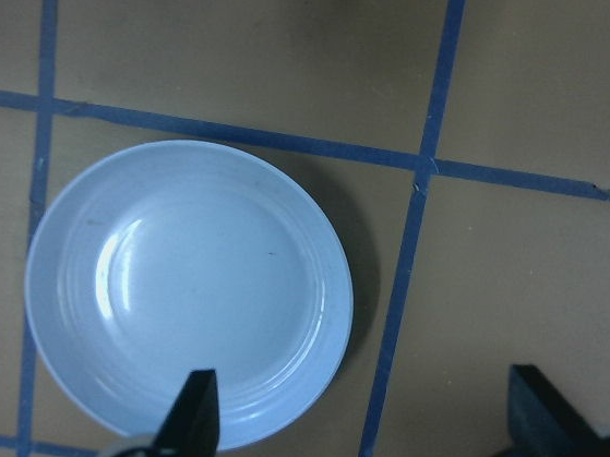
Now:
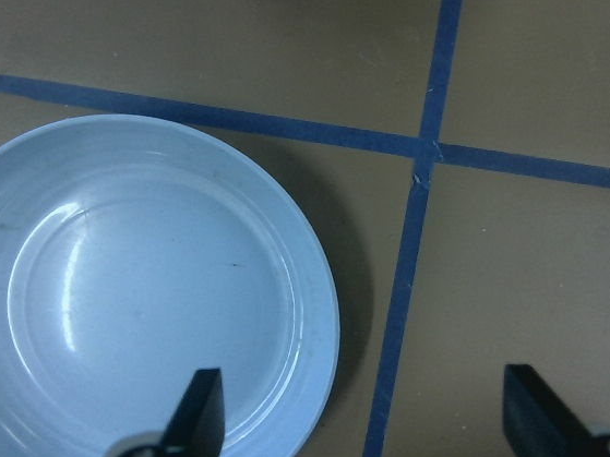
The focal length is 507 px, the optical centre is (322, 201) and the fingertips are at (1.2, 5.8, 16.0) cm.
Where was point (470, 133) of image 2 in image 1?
[461, 151]
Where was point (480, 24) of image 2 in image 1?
[471, 64]
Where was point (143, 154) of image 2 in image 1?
[201, 168]
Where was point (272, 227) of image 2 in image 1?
[300, 225]
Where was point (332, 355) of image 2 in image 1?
[347, 324]
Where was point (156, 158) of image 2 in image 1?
[211, 171]
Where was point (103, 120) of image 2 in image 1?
[173, 145]
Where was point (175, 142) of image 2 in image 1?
[226, 160]
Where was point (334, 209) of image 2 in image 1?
[350, 211]
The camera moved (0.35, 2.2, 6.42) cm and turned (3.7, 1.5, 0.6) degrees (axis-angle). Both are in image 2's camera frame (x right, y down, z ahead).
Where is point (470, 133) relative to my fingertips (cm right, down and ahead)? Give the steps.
Same point in image 1: (461, 151)
Lens distortion: small
With the camera's turn undone = (461, 151) rotated by (-3.7, -1.5, -0.6) degrees = (446, 183)
Disparity in y = 183 - 133 = 50 px
Pixels from centre = 183 - 201 = -18 px
Depth = (focal length * move down - pixels from centre * move ahead) / disparity = (507 * 2.2 - (-18) * 6.42) / 50 = (1115.4 - (-115.56)) / 50 = 1230.96 / 50 = 24.6 cm
Right of the camera = (x - centre x) * depth / focal length = (470 - 322) * 24.6 / 507 = 7.2 cm
Down from the camera = (y - centre y) * depth / focal length = (133 - 201) * 24.6 / 507 = -3.3 cm
Offset = (right, down, depth) - fingertips = (7.2, -3.3, 24.6) - (1.2, 5.8, 16.0) = (6.0, -9.1, 8.6) cm
Between the fingers? no
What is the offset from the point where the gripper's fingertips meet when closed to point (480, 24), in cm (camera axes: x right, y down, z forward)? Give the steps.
Same point in image 1: (471, 64)
Lens distortion: small
With the camera's turn undone = (471, 64) rotated by (-3.7, -1.5, -0.6) degrees = (453, 98)
Disparity in y = 98 - 24 = 74 px
Pixels from centre = 98 - 201 = -103 px
Depth = (focal length * move down - pixels from centre * move ahead) / disparity = (507 * 2.2 - (-103) * 6.42) / 74 = (1115.4 - (-661.26)) / 74 = 1776.66 / 74 = 24.0 cm
Right of the camera = (x - centre x) * depth / focal length = (480 - 322) * 24.0 / 507 = 7.5 cm
Down from the camera = (y - centre y) * depth / focal length = (24 - 201) * 24.0 / 507 = -8.4 cm
Offset = (right, down, depth) - fingertips = (7.5, -8.4, 24.0) - (1.2, 5.8, 16.0) = (6.3, -14.2, 8.0) cm
Between the fingers? no
